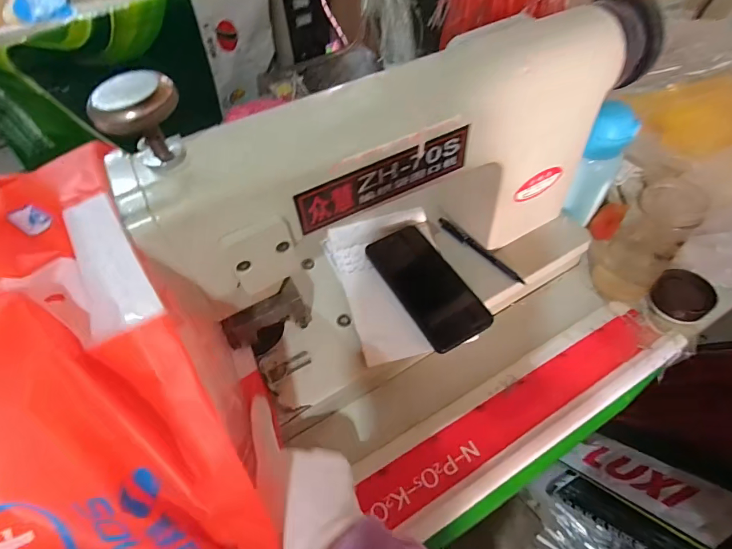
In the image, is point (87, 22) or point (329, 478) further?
point (87, 22)

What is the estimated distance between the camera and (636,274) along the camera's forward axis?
1.680ft

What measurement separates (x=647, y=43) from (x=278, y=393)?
51.7cm

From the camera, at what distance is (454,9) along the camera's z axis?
887mm

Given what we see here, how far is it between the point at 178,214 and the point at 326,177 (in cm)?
10.8

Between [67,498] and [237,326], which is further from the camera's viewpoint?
[237,326]

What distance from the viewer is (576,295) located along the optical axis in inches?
21.39

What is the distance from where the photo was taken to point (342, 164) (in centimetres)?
31.5

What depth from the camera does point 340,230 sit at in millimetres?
541

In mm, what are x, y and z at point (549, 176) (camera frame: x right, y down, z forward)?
(208, -111, 473)

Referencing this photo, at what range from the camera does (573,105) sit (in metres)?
0.42

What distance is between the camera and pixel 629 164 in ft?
1.95

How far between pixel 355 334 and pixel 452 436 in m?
0.15

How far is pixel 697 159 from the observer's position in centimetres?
55.4

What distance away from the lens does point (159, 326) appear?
0.26m

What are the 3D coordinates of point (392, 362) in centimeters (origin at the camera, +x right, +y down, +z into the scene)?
(2.8, 9.4, 45.0)

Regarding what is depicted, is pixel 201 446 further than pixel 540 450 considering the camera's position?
No

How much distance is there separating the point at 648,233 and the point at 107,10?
4.633 ft

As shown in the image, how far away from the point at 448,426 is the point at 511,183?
274 millimetres

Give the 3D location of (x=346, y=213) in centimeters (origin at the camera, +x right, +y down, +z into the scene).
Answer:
(-1.6, -5.2, 35.4)

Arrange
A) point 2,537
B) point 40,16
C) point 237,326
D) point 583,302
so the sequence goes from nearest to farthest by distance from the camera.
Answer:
point 2,537 < point 237,326 < point 583,302 < point 40,16

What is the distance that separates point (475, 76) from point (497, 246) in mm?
226

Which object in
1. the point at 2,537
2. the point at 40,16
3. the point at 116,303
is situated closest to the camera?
the point at 116,303
